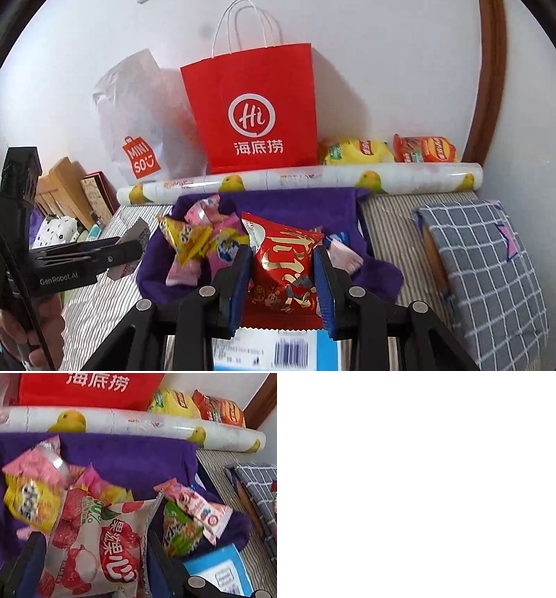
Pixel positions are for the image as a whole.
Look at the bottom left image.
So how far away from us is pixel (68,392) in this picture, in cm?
32.3 centimetres

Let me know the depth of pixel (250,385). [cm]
62.6 centimetres

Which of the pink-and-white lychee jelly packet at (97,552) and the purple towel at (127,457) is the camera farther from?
The purple towel

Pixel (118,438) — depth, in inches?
13.7 inches

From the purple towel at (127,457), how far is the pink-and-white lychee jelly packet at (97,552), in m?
0.269 metres

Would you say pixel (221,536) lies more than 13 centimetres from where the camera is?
Yes

